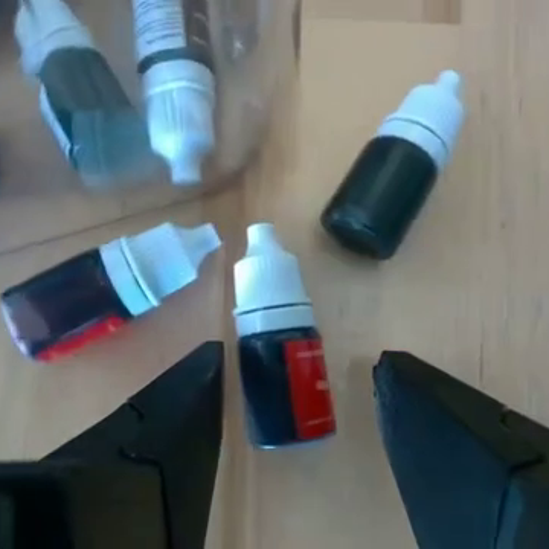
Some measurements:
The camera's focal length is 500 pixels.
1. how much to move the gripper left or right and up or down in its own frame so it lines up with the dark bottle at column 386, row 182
1.8 centimetres to the right, then 3.8 centimetres up
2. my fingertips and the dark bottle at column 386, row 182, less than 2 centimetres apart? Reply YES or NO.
NO
